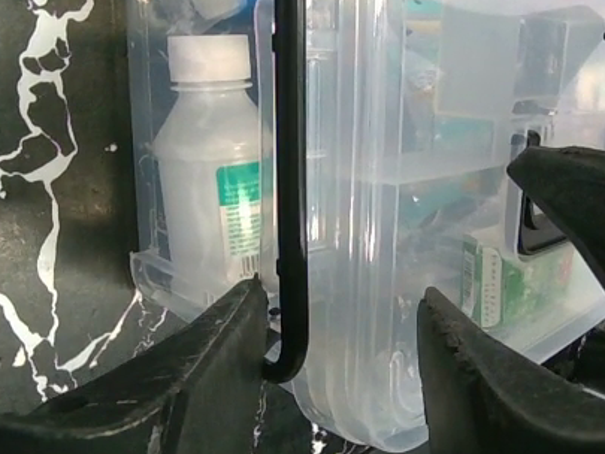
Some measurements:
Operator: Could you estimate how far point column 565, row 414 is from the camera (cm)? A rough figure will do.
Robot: Roughly 7 cm.
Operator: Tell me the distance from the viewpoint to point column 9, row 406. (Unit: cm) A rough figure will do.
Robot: Maybe 22 cm.
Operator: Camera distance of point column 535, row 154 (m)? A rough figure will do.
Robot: Approximately 0.15 m.
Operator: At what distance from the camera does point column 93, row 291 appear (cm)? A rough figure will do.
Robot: 23 cm or so.
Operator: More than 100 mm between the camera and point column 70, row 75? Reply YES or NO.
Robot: YES
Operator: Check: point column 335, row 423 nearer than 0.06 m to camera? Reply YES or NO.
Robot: NO
